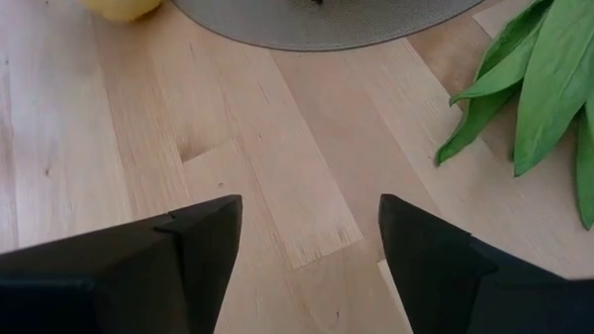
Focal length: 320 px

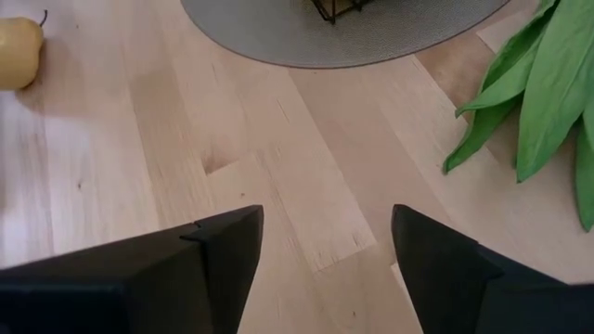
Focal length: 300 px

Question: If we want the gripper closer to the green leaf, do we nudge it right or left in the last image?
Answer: right

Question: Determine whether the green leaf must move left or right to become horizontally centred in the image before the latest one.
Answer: left

